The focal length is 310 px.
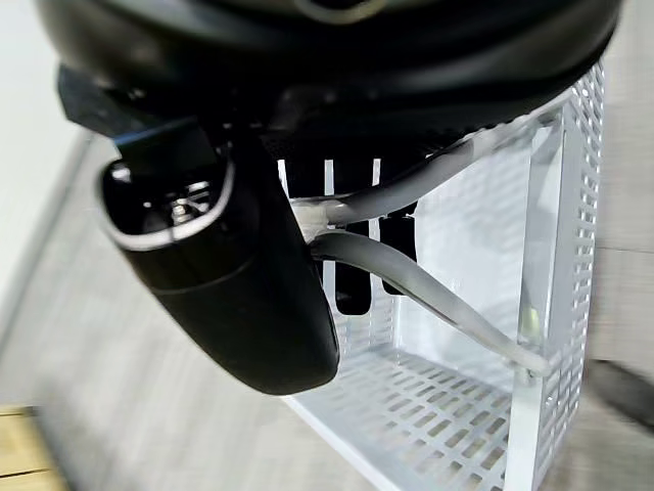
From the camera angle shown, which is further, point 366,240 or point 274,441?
point 274,441

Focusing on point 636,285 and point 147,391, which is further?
point 147,391

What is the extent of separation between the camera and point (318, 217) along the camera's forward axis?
4.53 inches

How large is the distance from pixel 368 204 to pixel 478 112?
0.166 feet

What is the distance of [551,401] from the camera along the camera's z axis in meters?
0.188

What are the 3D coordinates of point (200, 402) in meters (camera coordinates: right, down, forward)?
(-0.365, 0.428, 0.891)

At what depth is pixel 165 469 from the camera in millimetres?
886

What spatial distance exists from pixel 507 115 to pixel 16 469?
1.763 m

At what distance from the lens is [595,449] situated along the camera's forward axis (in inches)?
16.84

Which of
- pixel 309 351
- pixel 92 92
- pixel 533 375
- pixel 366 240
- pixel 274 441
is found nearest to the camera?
pixel 92 92

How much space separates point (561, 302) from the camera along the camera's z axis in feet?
0.570

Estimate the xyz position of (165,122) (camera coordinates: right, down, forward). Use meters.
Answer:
(-0.028, -0.023, 0.054)

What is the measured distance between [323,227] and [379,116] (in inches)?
2.12

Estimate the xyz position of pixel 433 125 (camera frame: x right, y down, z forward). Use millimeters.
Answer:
(25, -31, 74)

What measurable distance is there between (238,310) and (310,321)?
0.069ft

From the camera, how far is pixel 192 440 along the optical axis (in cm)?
86.6

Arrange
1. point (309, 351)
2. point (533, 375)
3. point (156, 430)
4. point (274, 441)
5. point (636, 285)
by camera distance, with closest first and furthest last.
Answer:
point (309, 351)
point (533, 375)
point (636, 285)
point (274, 441)
point (156, 430)

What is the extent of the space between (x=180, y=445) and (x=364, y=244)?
1.047 meters

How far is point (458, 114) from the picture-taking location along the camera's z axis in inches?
2.76

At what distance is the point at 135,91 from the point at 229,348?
0.180 feet

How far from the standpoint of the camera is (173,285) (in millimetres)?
59

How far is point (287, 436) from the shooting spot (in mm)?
720
